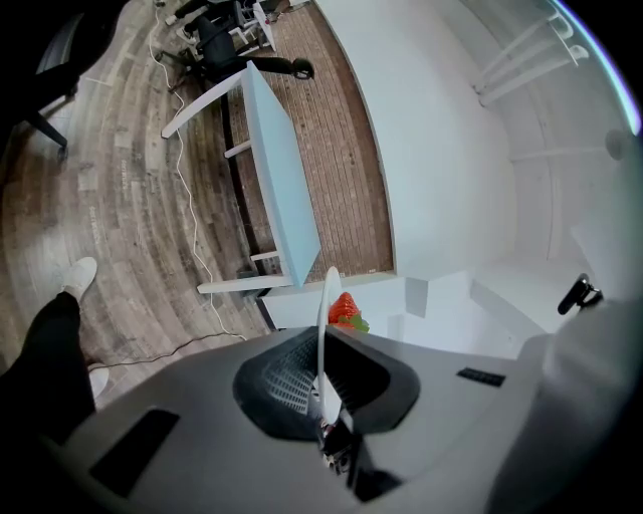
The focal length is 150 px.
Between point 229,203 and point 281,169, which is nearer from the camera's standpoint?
point 281,169

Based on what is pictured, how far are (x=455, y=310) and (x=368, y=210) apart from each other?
1367 mm

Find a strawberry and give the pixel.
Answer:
(346, 310)

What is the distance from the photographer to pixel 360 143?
3.810 feet

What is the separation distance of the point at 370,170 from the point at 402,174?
28.6 cm

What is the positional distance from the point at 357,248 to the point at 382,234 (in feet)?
0.905

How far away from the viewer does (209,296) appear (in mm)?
933

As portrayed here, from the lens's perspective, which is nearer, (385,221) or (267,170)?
(267,170)

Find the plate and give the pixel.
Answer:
[331, 289]

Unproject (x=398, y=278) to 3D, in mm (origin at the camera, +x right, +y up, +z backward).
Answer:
(702, -224, -1301)

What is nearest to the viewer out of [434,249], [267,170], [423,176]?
[267,170]

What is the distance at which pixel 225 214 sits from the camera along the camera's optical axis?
1217 mm

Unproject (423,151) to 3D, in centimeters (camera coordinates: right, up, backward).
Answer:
(86.2, 87.9, -100.0)

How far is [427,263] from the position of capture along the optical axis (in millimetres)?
1264

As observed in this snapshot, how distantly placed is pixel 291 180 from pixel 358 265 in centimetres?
100.9

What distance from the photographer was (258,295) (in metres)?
1.501

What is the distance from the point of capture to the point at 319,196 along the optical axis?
133.4cm

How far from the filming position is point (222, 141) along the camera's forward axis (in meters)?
1.160

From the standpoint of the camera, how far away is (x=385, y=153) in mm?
1056
